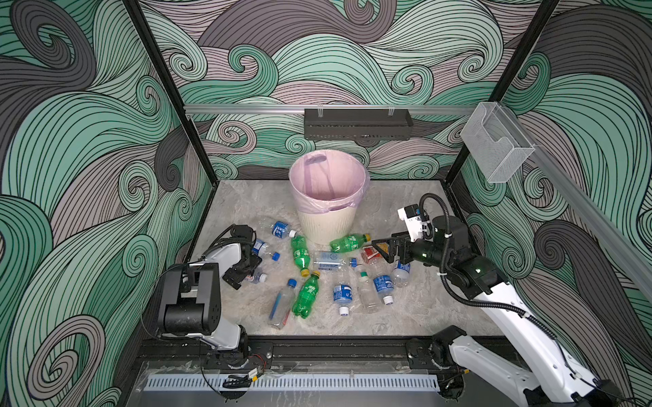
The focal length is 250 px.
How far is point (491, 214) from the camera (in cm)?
98.1
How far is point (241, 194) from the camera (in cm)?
118.5
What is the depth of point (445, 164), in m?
1.201
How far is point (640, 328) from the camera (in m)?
0.527
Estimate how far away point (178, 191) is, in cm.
97.8
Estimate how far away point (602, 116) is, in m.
0.590
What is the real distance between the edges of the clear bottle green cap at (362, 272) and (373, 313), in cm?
13.9
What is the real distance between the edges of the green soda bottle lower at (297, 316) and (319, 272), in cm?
16.3
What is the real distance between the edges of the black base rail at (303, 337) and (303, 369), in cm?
8.4
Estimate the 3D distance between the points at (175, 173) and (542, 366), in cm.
114.1
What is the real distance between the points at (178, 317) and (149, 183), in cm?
55.0
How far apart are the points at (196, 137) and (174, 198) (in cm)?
28.9
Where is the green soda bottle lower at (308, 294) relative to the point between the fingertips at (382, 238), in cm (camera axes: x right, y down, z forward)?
-22.1, 20.0, 10.1
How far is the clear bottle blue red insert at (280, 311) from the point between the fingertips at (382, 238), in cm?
42.8
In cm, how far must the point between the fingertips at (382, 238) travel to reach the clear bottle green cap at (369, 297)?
27.9
